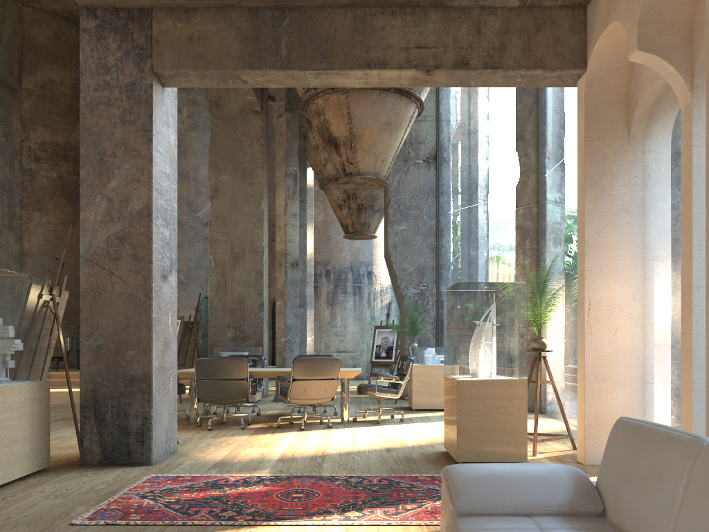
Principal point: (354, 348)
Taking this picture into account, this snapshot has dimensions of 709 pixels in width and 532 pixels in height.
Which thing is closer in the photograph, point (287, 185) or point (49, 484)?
point (49, 484)

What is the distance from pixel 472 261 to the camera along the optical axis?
2664 cm

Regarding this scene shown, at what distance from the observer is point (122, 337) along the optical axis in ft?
16.8

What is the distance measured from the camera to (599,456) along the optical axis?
517cm

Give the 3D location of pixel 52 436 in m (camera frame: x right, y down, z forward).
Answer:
(-3.38, 0.99, 6.80)

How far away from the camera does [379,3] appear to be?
5050 millimetres

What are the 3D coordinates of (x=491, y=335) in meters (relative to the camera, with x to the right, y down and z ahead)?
(7.62, -0.71, 33.90)

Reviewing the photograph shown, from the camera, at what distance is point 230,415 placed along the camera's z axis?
7538 millimetres

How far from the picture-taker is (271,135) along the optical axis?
1940 cm

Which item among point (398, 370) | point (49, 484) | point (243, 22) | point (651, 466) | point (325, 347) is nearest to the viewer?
point (651, 466)

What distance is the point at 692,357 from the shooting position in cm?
420

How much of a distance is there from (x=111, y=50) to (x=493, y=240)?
105ft

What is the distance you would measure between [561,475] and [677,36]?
11.5 feet

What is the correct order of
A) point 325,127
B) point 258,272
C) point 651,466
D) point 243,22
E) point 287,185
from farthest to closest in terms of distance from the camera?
point 258,272, point 287,185, point 325,127, point 243,22, point 651,466

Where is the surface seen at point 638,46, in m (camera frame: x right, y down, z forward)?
(1.96, -2.08, 4.20)

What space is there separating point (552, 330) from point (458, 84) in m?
20.3

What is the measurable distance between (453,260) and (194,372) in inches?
1981

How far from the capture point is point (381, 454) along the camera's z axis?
5643mm

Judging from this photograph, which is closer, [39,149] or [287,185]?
[287,185]

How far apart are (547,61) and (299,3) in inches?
83.7

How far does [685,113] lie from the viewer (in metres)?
4.29

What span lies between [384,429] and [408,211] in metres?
5.50
